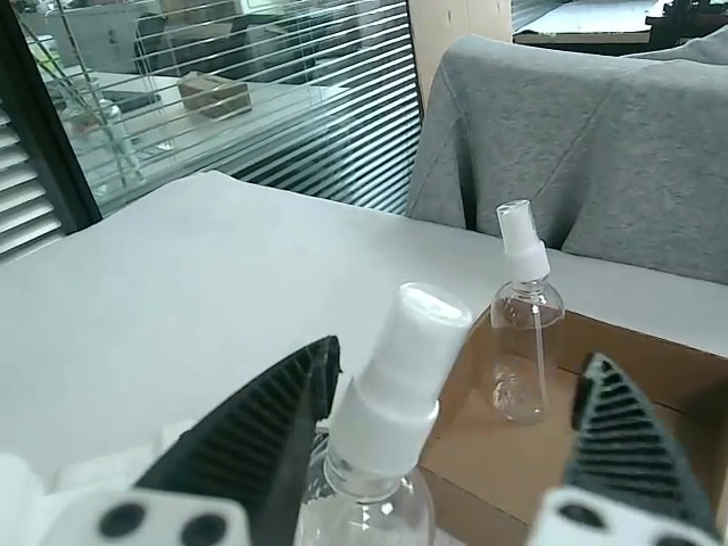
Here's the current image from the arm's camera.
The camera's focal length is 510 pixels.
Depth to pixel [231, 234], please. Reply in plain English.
Close to 587 mm.

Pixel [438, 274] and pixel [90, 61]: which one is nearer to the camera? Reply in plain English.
Closer: pixel [438, 274]

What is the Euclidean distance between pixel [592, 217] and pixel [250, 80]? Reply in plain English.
Somewhere around 666 mm.

